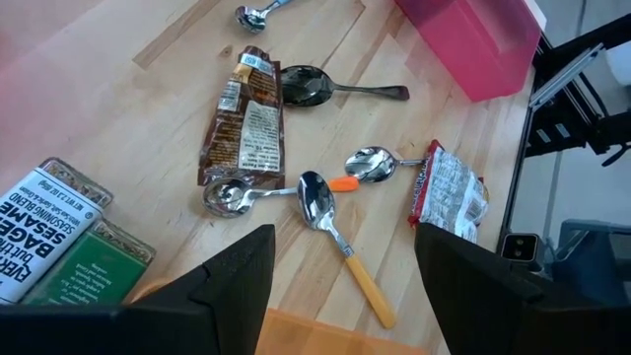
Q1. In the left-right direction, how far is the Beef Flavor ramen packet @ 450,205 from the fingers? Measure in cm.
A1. 14.8 to the right

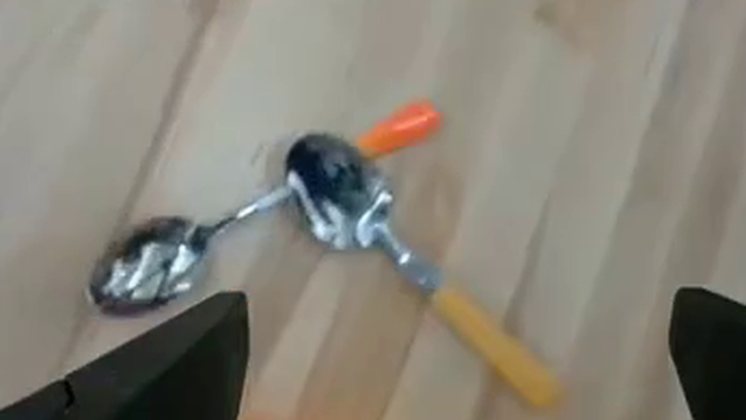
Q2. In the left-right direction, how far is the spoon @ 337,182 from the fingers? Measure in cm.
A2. 3.7 to the left

